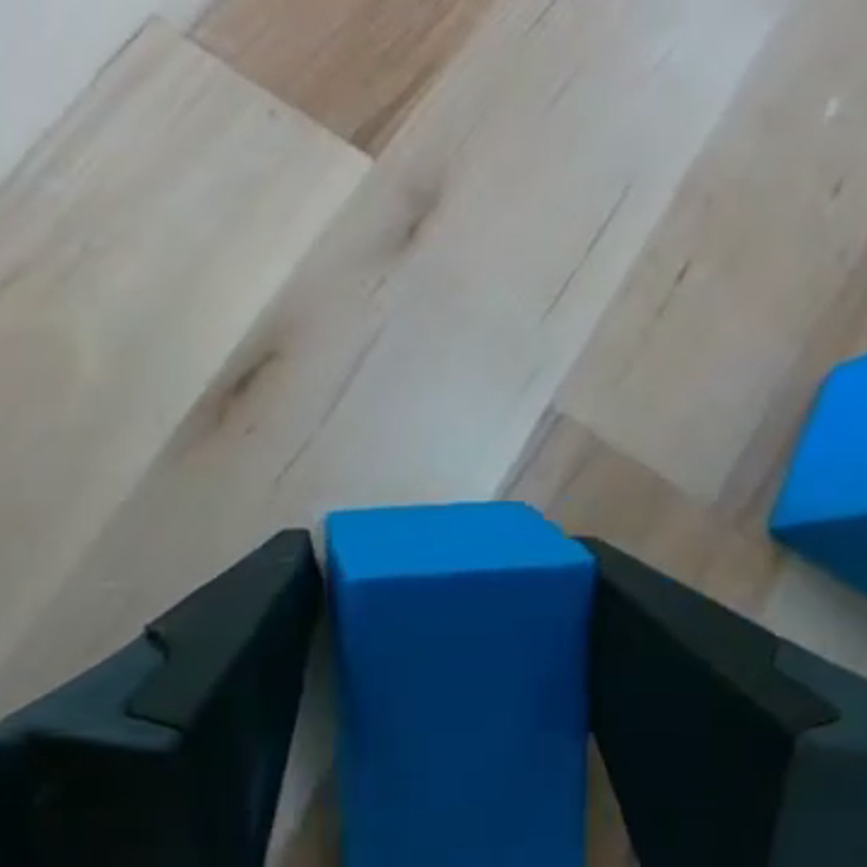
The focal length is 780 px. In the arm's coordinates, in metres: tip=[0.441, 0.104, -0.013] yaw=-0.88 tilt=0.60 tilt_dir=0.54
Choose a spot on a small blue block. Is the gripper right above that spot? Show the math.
Small blue block: pixel (458, 639)
Where the gripper would land: (448, 576)
Gap right in the picture: about -0.003 m
Gap up in the picture: about -0.008 m
Picture right, in the arm's axes = (cos(yaw), sin(yaw)) = (cos(-0.88), sin(-0.88)) = (0.637, -0.771)
Picture up, in the arm's axes = (-sin(yaw), cos(yaw)) = (0.771, 0.637)
Move = gap right * picture right + gap up * picture up = -0.003 * (0.637, -0.771) + (-0.008) * (0.771, 0.637) = (-0.008, -0.003) m
Target = tip + move = (0.441, 0.104) + (-0.008, -0.003) = (0.433, 0.101) m
Distance to move = sqrt((-0.008)^2 + (-0.003)^2) = 0.009 m
Lined up (within 0.02 m)? 0.009 < 0.02, so yes
